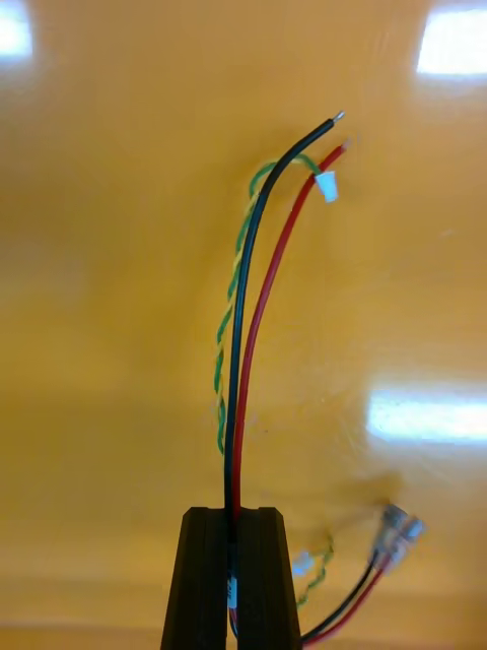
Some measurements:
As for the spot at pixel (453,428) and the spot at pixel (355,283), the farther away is the spot at pixel (453,428).
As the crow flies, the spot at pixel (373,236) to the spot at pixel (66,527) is 16.3 cm.
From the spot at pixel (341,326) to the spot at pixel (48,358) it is 9.2 cm.
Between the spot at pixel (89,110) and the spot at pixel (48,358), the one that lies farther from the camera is the spot at pixel (48,358).
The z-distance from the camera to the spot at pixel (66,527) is 16.5 cm.
